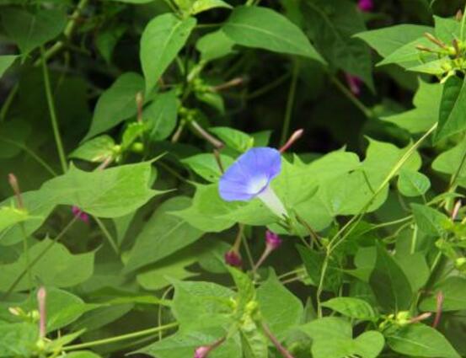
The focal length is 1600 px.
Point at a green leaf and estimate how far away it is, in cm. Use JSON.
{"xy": [103, 189], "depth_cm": 122.5}
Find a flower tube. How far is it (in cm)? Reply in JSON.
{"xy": [254, 179], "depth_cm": 116.3}
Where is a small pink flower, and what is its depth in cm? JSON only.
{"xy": [207, 349], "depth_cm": 110.6}
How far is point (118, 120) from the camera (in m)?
1.479
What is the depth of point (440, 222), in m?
1.186
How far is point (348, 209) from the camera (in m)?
1.249
